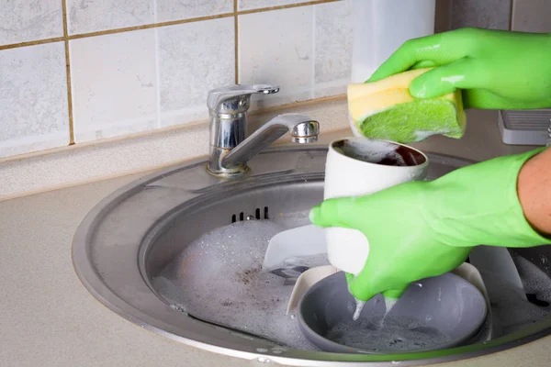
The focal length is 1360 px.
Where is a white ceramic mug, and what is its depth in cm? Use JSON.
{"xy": [362, 181], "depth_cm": 111.1}
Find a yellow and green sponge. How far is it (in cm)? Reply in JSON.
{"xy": [403, 110], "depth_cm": 113.0}
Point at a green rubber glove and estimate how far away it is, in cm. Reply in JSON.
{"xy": [432, 224], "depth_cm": 106.6}
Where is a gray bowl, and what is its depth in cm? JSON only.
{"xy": [404, 321], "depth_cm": 122.9}
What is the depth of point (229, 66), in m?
1.422
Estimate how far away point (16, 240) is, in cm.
124.5
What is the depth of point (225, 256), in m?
1.353
